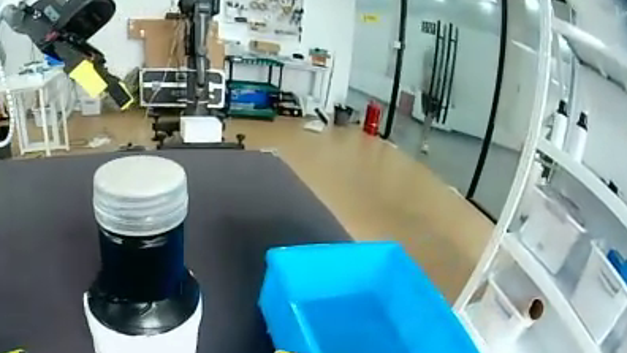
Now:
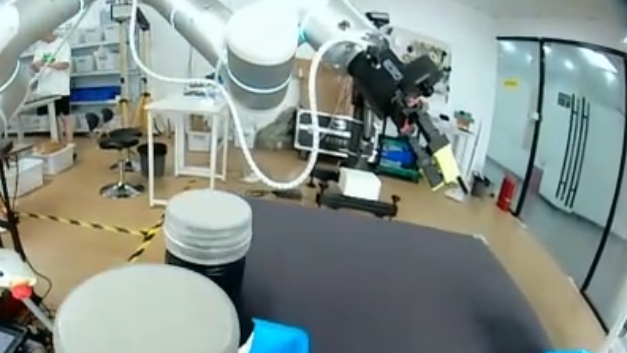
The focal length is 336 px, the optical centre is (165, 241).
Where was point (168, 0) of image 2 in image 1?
out of view
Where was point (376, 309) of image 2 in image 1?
[79, 232]
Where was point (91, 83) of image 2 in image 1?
out of view
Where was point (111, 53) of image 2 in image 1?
out of view
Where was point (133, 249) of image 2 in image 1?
out of view
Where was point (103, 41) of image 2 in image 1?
out of view
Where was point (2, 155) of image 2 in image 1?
out of view
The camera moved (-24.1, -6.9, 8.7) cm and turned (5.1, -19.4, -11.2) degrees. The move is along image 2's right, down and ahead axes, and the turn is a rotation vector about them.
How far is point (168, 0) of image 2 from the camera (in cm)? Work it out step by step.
In image 1: out of view, so can't triangulate
Depth ~ 49.4 cm
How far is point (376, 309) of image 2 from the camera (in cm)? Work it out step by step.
In image 1: (79, 232)
Lens distortion: too large to triangulate
Depth ~ 37.4 cm
